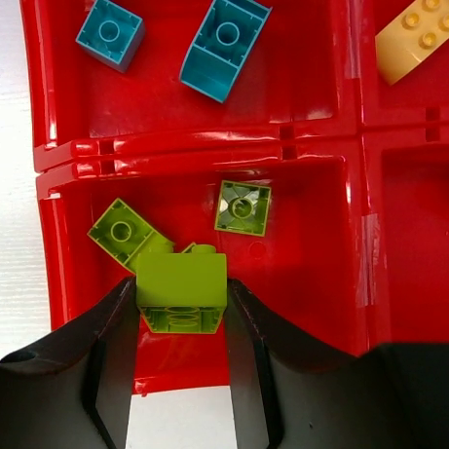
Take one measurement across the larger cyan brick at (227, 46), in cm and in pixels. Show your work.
Physical size ≈ 3.1 cm
Endpoints: (198, 32), (246, 56)
Size in the image = √((246 − 198)² + (56 − 32)²) = 54 px
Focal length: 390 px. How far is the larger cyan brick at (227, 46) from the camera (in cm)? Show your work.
Distance from the camera = focal length × physical size / size in the image = 390 × 3.1 / 54 = 22.4 cm
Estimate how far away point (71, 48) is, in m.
0.237
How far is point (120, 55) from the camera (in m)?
0.243
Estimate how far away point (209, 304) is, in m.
0.131
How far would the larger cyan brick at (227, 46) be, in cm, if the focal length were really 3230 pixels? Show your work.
Distance from the camera = focal length × physical size / size in the image = 3230 × 3.1 / 54 = 185.4 cm
